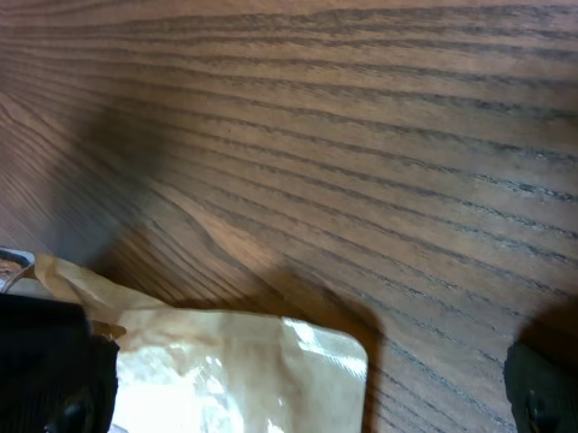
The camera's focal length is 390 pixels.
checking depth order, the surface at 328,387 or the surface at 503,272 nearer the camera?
The closer one is the surface at 503,272.
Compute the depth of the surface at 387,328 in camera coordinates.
114 mm, roughly.
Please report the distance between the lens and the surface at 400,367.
About 113 mm from the camera.
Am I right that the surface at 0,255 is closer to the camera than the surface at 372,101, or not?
nope
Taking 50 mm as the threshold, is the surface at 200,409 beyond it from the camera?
yep
